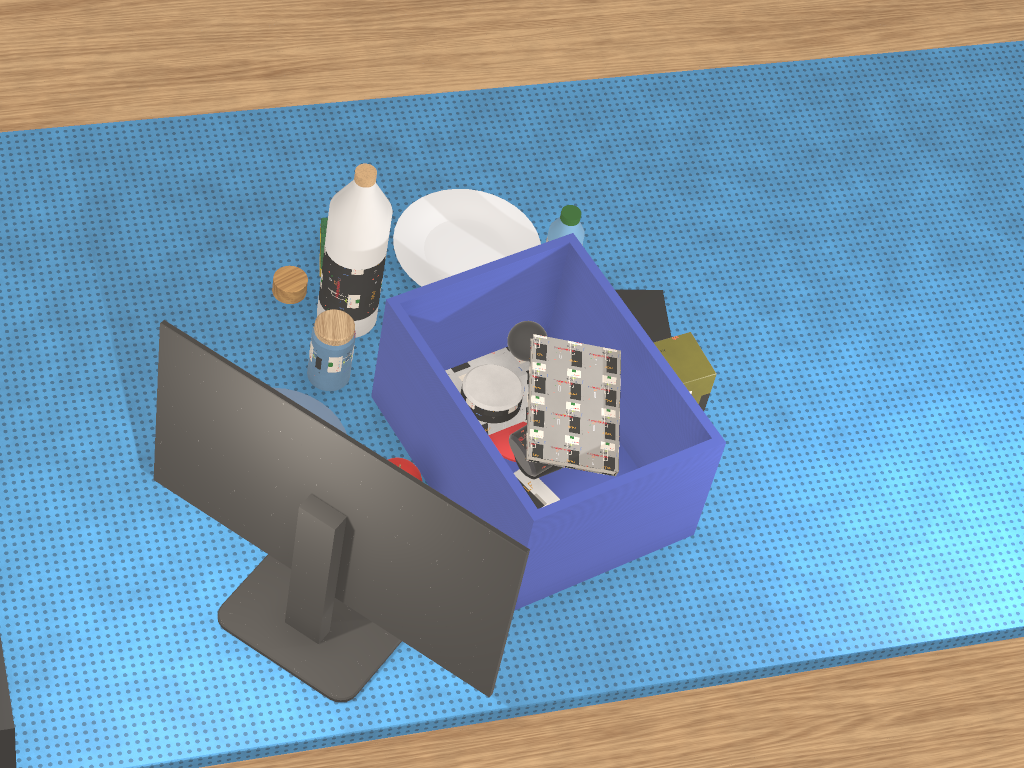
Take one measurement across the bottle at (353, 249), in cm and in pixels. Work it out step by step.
Actual span ≈ 8.4 cm
Endpoints: (325, 245), (385, 254)
Span in pixels = √((385 − 325)² + (254 − 245)²) = 61 px
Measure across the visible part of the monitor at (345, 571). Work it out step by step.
Actual span ≈ 54.0 cm
Endpoints: (155, 452), (499, 667)
Span in pixels = √((499 − 155)² + (667 − 452)²) = 406 px
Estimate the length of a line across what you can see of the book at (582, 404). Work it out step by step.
Actual span ≈ 12.8 cm
Endpoints: (528, 403), (619, 406)
Span in pixels = √((619 − 528)² + (406 − 403)²) = 91 px
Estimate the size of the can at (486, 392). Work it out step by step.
Actual span ≈ 8.2 cm
Endpoints: (462, 388), (521, 399)
Span in pixels = √((521 − 462)² + (399 − 388)²) = 60 px
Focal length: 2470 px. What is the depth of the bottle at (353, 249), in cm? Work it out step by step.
Distance = focal length × actual span ÷ span in pixels = 2470 × 8.4 ÷ 61 = 340.1 cm
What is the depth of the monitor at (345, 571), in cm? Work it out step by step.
Distance = focal length × actual span ÷ span in pixels = 2470 × 54.0 ÷ 406 = 328.5 cm
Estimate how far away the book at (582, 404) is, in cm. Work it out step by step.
Distance = focal length × actual span ÷ span in pixels = 2470 × 12.8 ÷ 91 = 347.4 cm
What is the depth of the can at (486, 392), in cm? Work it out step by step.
Distance = focal length × actual span ÷ span in pixels = 2470 × 8.2 ÷ 60 = 337.6 cm
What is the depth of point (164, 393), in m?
3.115
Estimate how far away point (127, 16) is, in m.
5.214
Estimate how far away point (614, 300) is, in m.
3.406
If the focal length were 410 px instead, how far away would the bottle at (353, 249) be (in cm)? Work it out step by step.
Distance = focal length × actual span ÷ span in pixels = 410 × 8.4 ÷ 61 = 56.5 cm
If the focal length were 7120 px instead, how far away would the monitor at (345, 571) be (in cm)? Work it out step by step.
Distance = focal length × actual span ÷ span in pixels = 7120 × 54.0 ÷ 406 = 947.0 cm
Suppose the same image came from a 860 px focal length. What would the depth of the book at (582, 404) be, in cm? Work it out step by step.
Distance = focal length × actual span ÷ span in pixels = 860 × 12.8 ÷ 91 = 121.0 cm
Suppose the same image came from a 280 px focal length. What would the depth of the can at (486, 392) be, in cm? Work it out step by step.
Distance = focal length × actual span ÷ span in pixels = 280 × 8.2 ÷ 60 = 38.3 cm
